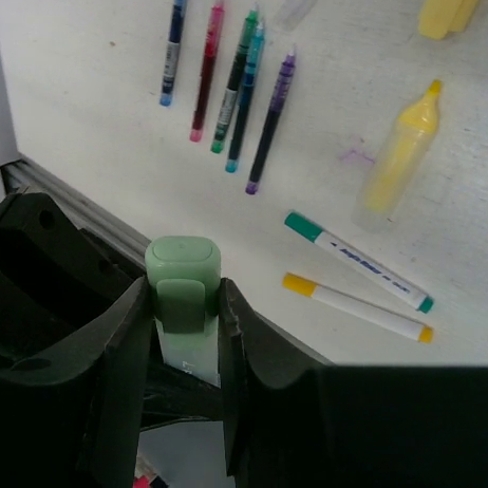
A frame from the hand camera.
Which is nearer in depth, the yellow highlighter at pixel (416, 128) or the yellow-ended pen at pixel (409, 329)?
The yellow highlighter is the nearer one.
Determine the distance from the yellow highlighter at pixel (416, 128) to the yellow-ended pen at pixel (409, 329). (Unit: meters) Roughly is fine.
Close to 0.15 m.
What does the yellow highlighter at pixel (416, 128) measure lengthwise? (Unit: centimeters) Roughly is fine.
I'd say 11 cm.
